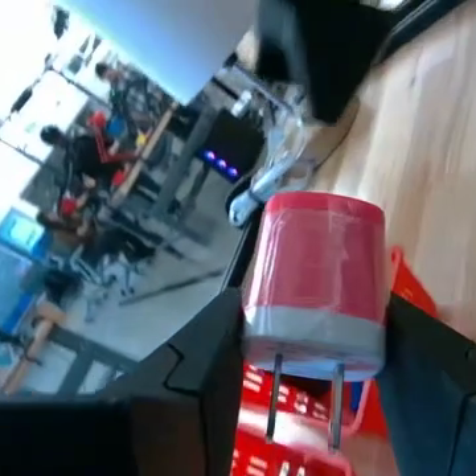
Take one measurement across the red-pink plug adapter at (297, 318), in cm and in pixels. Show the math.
Physical size ≈ 2.7 cm
Edges: (245, 314), (384, 325)
Size in pixels = √((384 - 245)² + (325 - 314)²) = 139 px
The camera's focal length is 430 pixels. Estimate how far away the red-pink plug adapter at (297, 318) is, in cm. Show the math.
Depth = focal length × physical size / size in pixels = 430 × 2.7 / 139 = 8.4 cm
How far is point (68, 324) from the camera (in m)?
3.818
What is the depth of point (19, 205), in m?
3.917
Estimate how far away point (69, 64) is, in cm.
413.2
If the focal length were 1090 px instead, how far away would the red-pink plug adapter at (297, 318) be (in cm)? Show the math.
Depth = focal length × physical size / size in pixels = 1090 × 2.7 / 139 = 21.2 cm
